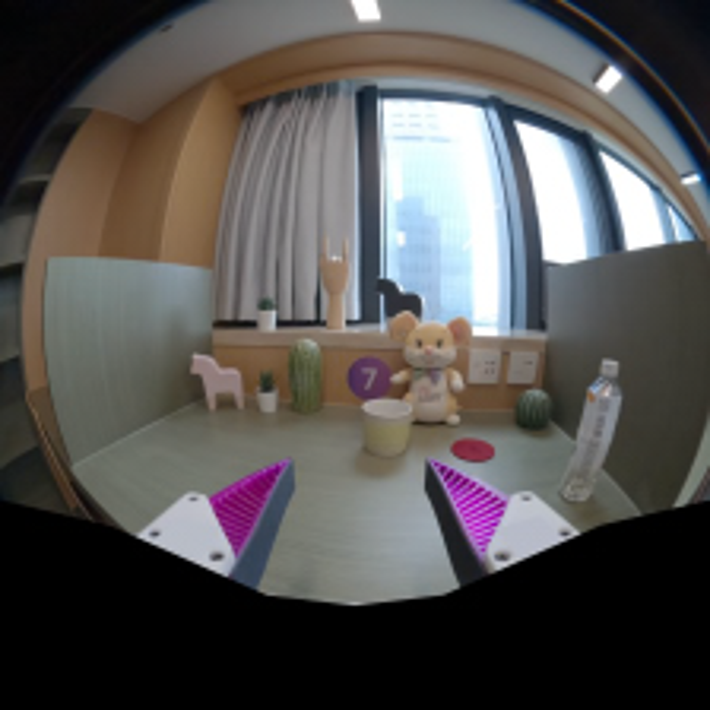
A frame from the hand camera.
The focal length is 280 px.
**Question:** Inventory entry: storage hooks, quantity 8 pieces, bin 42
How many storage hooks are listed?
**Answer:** The entry lists 8 pieces.

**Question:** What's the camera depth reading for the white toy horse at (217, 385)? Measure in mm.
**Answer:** I'd say 672 millimeters.

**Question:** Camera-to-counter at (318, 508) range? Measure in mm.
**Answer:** Approximately 335 millimeters.

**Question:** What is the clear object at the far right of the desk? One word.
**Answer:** Bottle

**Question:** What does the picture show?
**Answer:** A two-jawed gripper faces a grey-green desk with a plush mouse, a cup, a bottle, a red disc and cactus-like decorations, in front of a window with a curtain.

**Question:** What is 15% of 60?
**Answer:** 15% of 60 is 9.

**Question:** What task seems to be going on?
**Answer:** Possibly moving the cup or red disc

